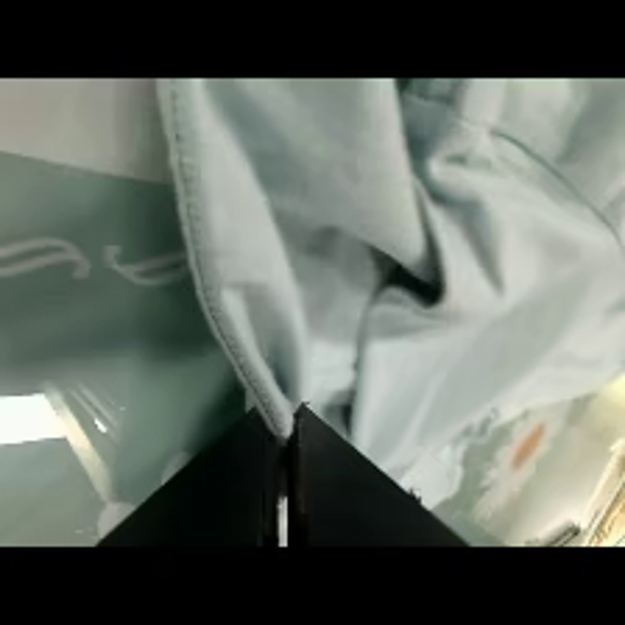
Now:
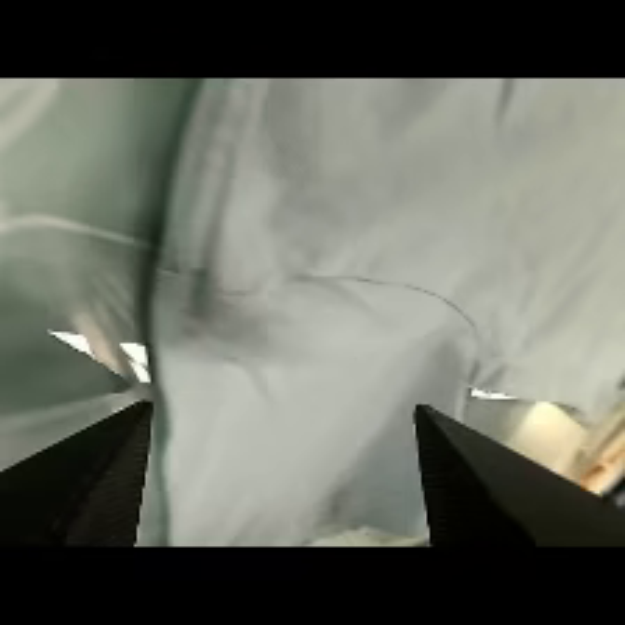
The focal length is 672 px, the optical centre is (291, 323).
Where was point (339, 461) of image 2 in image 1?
out of view
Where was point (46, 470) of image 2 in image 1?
on the gripper
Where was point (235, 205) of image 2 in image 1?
out of view
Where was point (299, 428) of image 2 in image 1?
out of view
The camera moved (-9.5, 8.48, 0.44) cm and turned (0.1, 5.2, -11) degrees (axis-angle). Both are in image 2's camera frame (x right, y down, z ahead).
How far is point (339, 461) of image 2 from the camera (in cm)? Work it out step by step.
Same point in image 1: out of view, so can't triangulate
Depth by eye ~ 28.7 cm
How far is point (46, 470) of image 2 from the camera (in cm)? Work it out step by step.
Same point in image 1: it moves with the camera, so can't triangulate
Depth by eye ~ 8.7 cm
